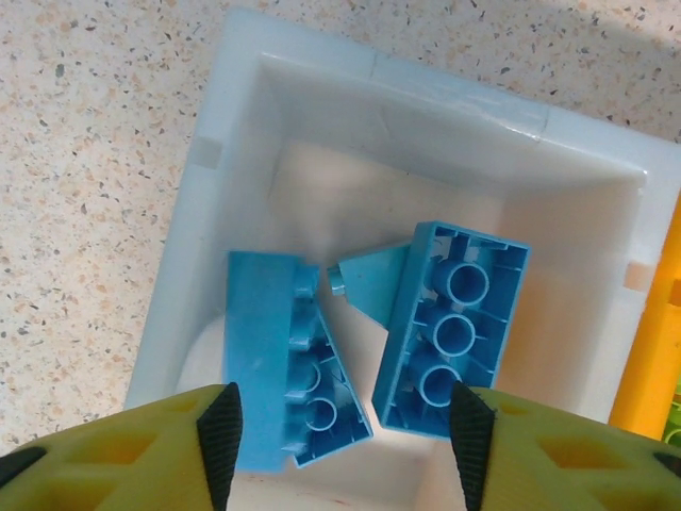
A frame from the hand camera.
the small white bin near (213, 256)–pixel (220, 414) distance (centimetres): 4
pixel (575, 38) camera depth (centimetres): 18
measured depth of pixel (309, 75) (centimetres): 10
the small white bin near (213, 256) distance from viewpoint (centimetres): 11
